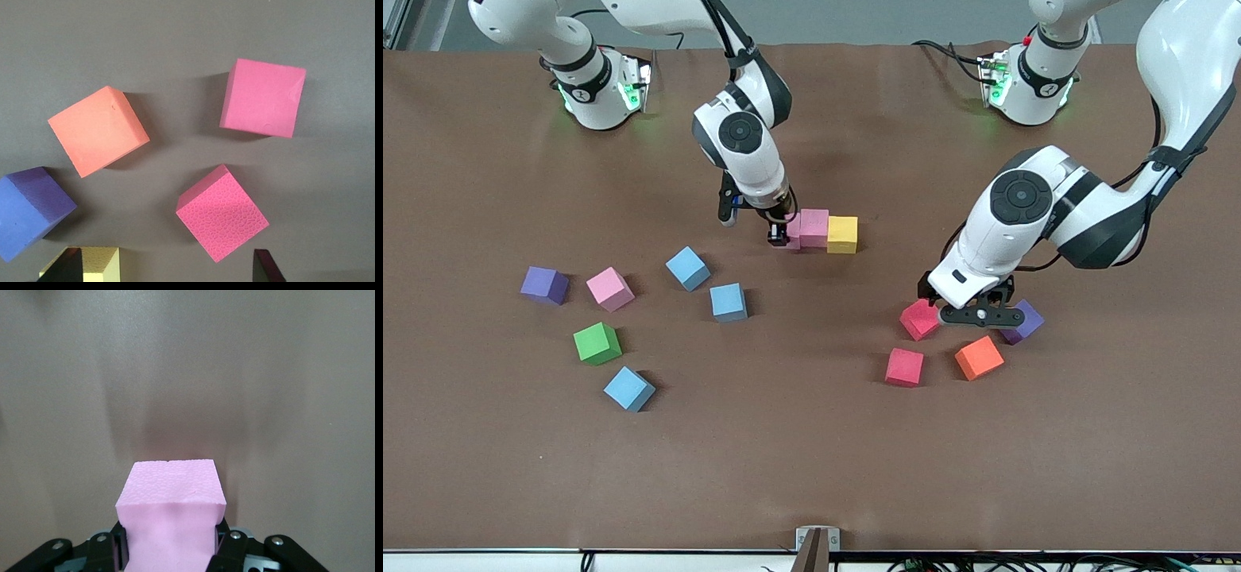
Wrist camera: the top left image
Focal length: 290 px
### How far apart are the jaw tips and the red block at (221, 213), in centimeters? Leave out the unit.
10.3

